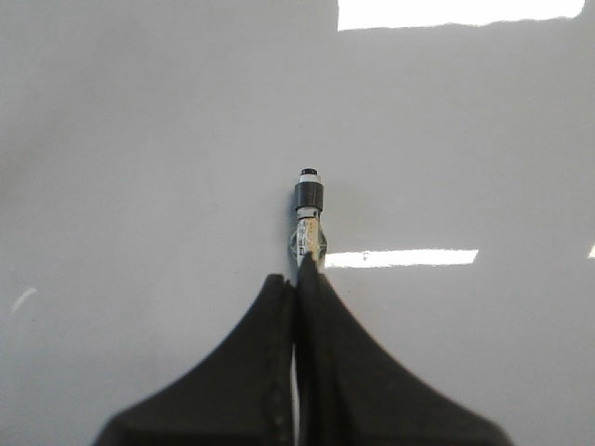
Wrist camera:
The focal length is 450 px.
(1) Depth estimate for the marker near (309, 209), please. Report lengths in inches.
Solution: 14.1 in
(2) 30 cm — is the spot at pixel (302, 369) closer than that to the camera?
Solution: yes
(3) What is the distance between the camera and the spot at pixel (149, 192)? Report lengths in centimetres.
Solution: 38.4 cm
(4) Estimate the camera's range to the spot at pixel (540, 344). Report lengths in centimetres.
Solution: 36.1 cm
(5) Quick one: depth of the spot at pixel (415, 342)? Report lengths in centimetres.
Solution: 36.1 cm
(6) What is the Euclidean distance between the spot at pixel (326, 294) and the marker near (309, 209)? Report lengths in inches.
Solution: 9.8 in
